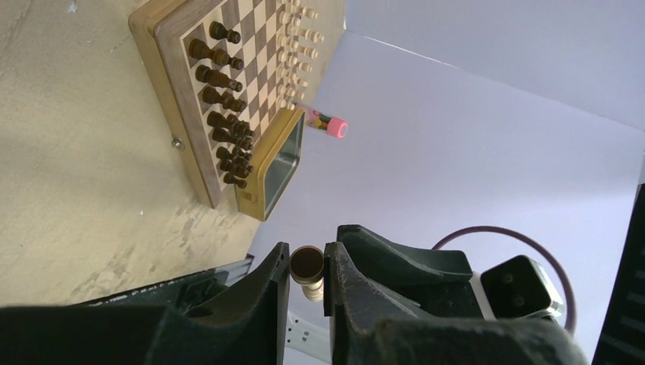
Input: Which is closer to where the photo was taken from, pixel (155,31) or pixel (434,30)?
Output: Pixel (155,31)
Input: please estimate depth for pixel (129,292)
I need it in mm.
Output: 392mm
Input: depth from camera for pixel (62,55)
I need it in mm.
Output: 210mm
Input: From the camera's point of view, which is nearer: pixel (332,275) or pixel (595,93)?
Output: Pixel (332,275)
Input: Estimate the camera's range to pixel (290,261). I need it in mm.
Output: 105mm
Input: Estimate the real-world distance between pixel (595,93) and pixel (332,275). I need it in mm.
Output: 1061mm
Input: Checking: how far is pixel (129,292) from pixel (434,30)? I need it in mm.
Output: 881mm
